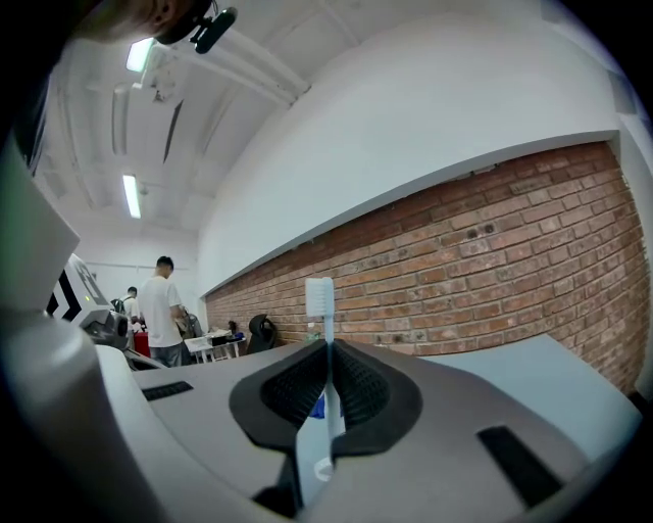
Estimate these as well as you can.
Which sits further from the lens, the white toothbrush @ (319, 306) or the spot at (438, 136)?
That would be the spot at (438, 136).
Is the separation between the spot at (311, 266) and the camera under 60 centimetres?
Nope
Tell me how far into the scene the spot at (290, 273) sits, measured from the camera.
I'd estimate 109.4 centimetres.
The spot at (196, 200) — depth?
252.7 centimetres.
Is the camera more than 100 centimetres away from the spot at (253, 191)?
Yep
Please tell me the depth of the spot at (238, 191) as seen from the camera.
About 158.7 centimetres from the camera.
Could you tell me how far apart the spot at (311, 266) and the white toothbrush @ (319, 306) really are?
Best guess: 87.1 centimetres.
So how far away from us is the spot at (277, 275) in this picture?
About 120.0 centimetres from the camera.
